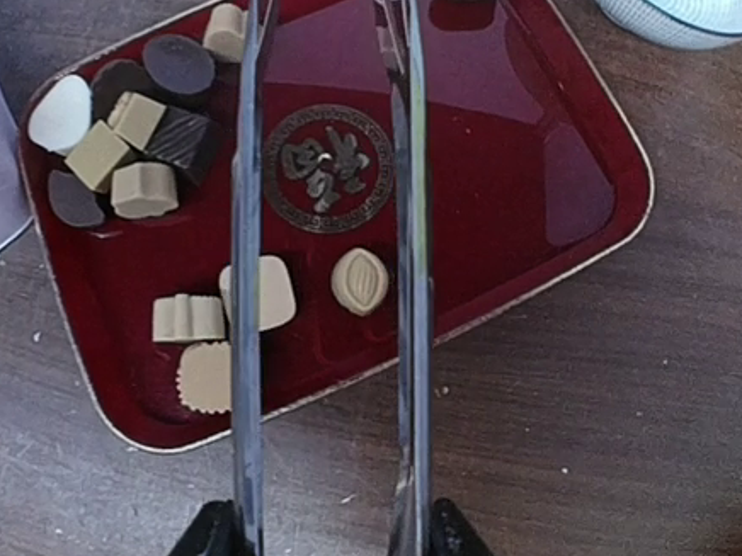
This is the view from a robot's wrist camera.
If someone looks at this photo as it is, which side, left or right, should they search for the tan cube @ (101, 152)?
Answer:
left
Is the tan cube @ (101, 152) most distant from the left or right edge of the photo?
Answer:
right
